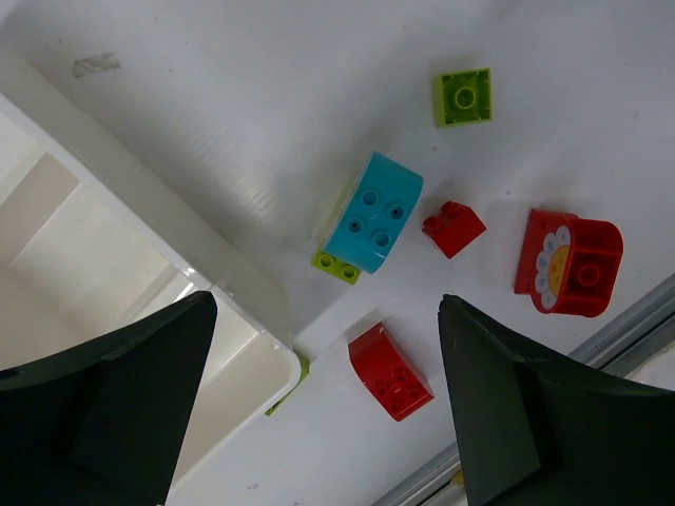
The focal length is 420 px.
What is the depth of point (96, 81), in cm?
26.6
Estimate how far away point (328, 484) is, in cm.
34.8
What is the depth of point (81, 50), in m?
0.261
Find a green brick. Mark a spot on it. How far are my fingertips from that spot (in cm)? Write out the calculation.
Where the fingertips would meet: pixel (320, 303), depth ≈ 14.9 cm
Green brick: pixel (462, 100), depth ≈ 26.4 cm
Ahead = object depth − fingertip depth = 26.4 − 14.9 = 11.5 cm
Right of the fingertips ≈ 8.6 cm
Down from the fingertips ≈ -11.7 cm
Straight-line distance = √(ahead² + right² + down²) = √(11.5² + 8.6² + (-11.7)²) = 18.5 cm
